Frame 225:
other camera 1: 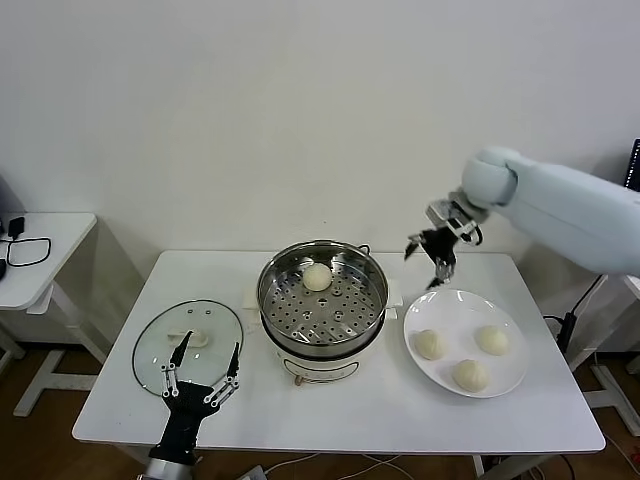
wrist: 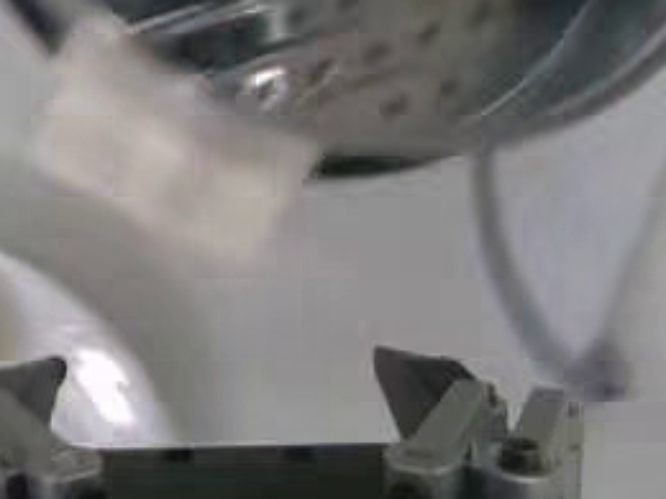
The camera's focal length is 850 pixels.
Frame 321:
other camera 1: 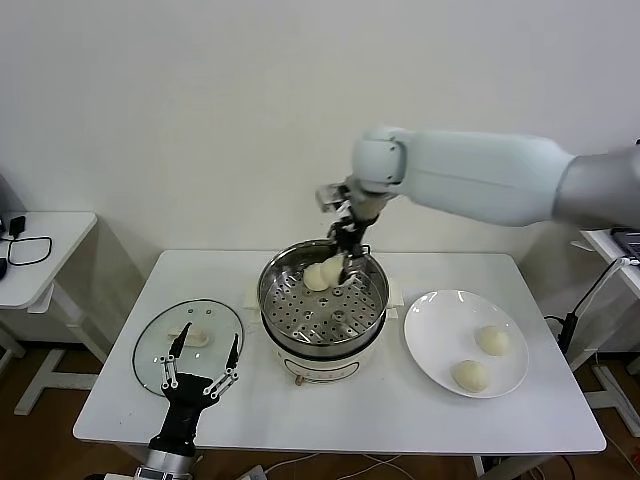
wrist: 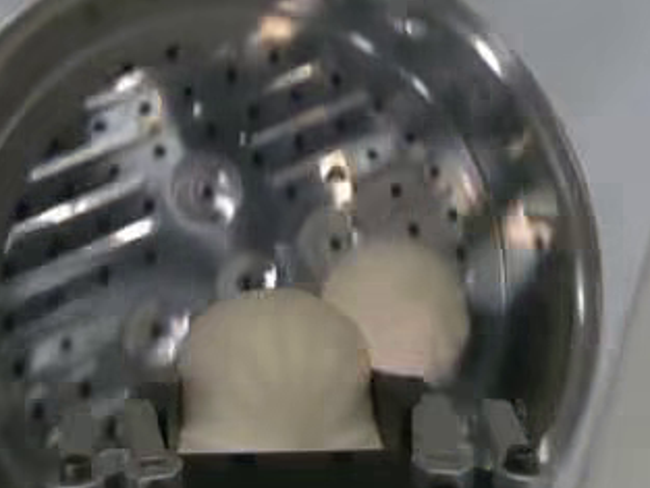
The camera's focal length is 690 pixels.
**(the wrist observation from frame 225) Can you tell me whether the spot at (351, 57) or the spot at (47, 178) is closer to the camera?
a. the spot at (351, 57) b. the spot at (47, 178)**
a

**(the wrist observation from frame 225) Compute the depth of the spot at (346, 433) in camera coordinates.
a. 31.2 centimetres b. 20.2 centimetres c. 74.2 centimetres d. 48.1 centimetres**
d

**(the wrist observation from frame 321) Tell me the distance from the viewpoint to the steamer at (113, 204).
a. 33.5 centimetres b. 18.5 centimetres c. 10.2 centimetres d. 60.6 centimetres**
a

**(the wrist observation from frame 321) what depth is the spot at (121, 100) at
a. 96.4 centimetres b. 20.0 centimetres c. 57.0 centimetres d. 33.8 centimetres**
d

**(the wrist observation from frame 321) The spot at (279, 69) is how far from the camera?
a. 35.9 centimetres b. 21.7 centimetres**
a

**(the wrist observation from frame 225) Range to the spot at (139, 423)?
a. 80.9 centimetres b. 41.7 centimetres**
b

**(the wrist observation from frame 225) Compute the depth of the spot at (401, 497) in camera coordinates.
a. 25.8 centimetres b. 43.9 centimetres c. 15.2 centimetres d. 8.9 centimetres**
c

